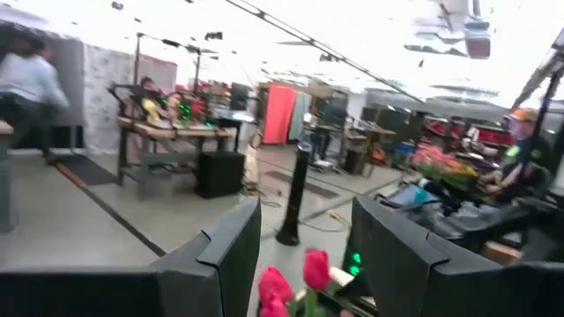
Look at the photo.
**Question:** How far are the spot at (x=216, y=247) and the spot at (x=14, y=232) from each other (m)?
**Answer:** 3.06 meters.

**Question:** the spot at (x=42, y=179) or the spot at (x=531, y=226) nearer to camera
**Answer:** The spot at (x=531, y=226).

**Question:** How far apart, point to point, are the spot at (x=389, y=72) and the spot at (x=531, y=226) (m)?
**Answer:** 5.22 meters.

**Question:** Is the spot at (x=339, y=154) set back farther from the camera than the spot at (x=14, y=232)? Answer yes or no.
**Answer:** Yes.

